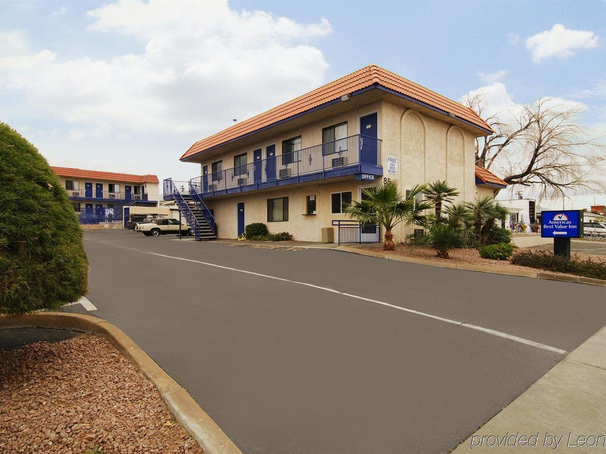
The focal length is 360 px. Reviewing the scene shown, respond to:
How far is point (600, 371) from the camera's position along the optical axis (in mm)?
3793

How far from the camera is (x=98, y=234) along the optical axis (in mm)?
33755

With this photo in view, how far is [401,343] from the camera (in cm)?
453

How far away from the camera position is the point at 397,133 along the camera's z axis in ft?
56.2

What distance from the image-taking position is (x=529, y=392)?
3.32 metres

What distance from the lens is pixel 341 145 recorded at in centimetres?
1768

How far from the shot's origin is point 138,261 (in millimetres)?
12491

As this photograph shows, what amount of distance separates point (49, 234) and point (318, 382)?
9.61 feet

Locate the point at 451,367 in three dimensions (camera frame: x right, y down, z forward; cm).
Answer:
(162, 153, 385)

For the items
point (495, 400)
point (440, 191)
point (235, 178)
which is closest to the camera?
point (495, 400)

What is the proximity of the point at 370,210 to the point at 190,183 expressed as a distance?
19123 millimetres

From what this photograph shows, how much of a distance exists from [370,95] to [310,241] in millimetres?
8292

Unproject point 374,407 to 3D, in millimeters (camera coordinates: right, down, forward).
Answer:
(613, 1538, 3017)

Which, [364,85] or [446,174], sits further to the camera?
[446,174]

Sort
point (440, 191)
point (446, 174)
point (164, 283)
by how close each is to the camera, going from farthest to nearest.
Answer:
point (446, 174), point (440, 191), point (164, 283)

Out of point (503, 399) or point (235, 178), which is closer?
point (503, 399)

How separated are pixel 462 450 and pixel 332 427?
93 centimetres

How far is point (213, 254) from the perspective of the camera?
1458cm

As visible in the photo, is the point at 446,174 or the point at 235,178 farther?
the point at 235,178

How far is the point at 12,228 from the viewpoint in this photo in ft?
10.3

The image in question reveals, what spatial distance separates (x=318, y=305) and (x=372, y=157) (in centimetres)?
1140

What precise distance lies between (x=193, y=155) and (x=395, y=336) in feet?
87.3

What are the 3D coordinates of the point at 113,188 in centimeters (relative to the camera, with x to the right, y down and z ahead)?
(-3112, -640, 5932)
